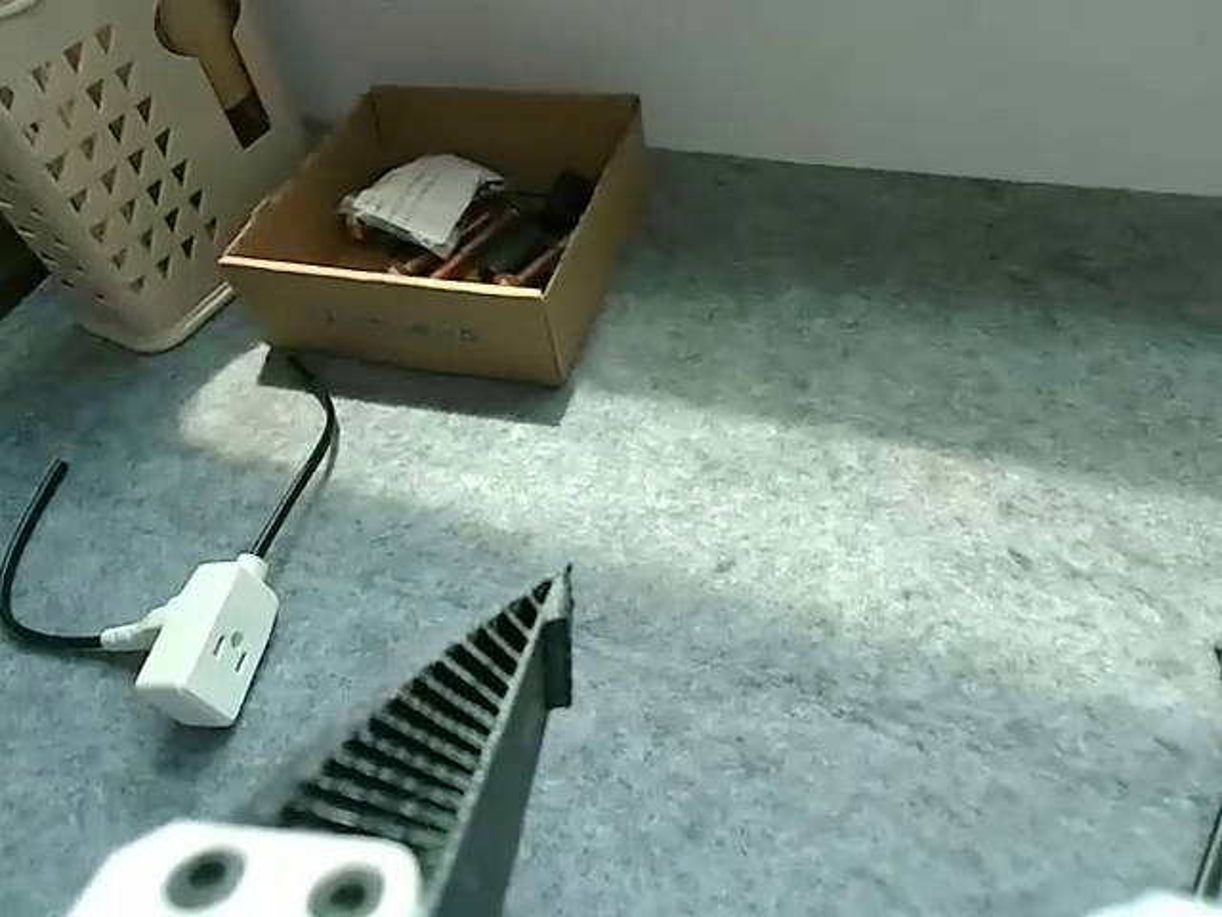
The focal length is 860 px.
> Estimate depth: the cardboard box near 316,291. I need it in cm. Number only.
35.9
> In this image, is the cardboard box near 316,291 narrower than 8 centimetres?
No.
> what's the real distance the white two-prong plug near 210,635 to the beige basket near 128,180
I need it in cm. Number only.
21.7
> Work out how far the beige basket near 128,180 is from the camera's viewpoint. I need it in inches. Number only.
14.6
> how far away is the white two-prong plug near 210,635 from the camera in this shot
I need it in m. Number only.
0.271
